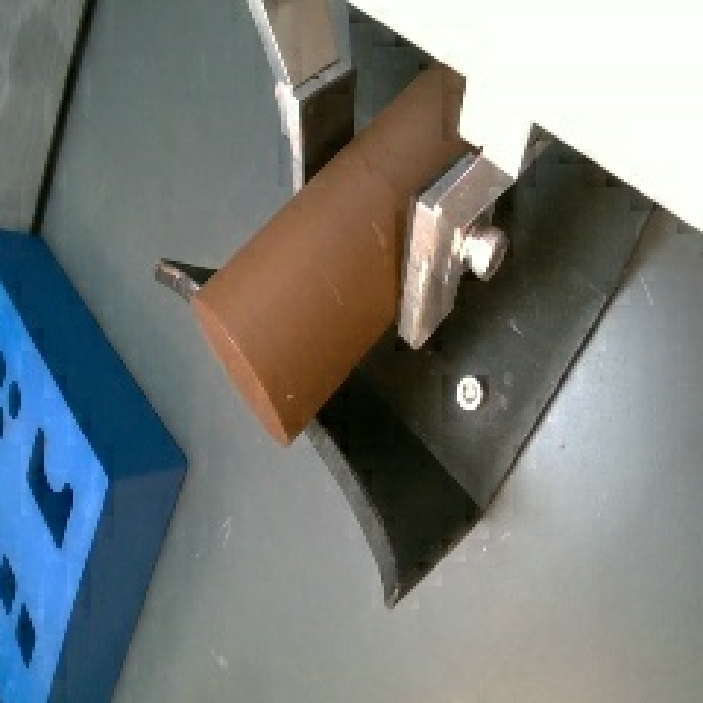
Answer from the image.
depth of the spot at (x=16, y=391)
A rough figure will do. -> The spot at (x=16, y=391) appears at a camera distance of 12 inches.
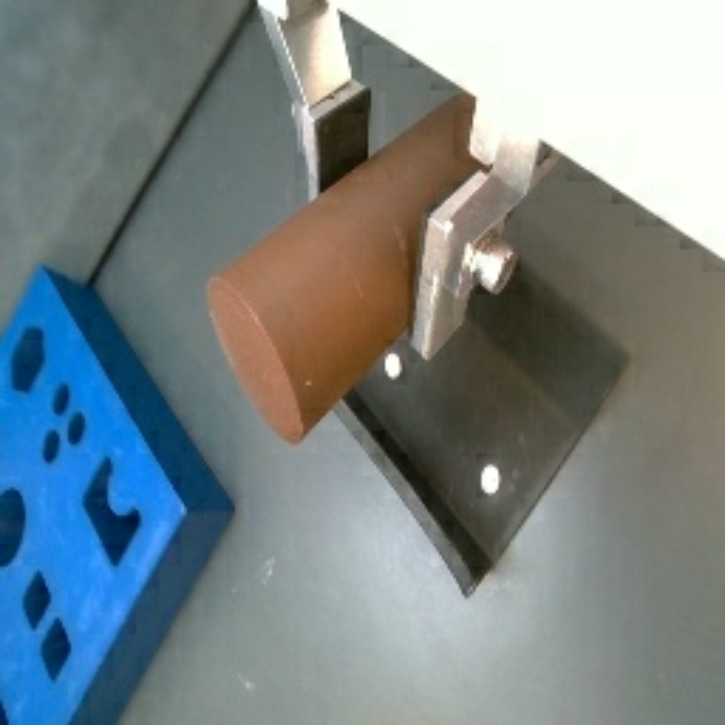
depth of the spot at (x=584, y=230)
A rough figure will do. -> The spot at (x=584, y=230) appears at a camera distance of 10 inches.
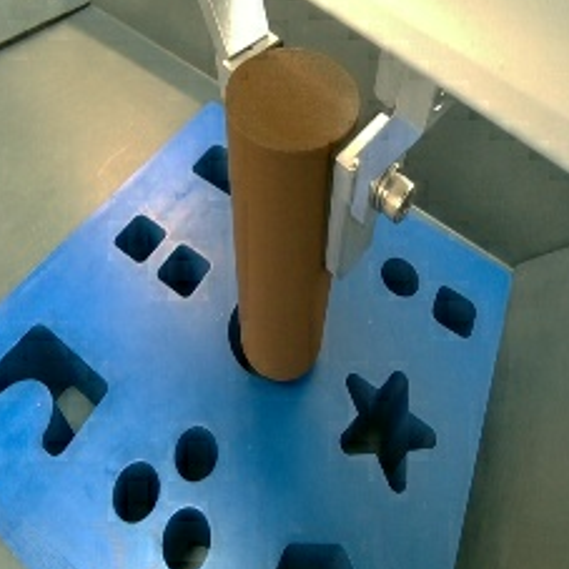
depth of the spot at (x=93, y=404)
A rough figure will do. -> The spot at (x=93, y=404) appears at a camera distance of 9 inches.
